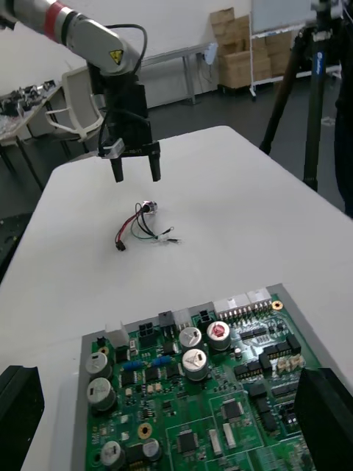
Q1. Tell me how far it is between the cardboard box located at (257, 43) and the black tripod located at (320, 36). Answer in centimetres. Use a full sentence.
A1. Measured in 3D, the distance from the cardboard box located at (257, 43) to the black tripod located at (320, 36) is 404.1 centimeters.

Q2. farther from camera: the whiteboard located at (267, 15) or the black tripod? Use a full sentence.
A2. Ranking the whiteboard located at (267, 15) and the black tripod by depth, the farther comes out as the whiteboard.

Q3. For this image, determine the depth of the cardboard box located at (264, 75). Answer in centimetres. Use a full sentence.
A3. The photo places the cardboard box located at (264, 75) at a depth of 439.0 centimeters.

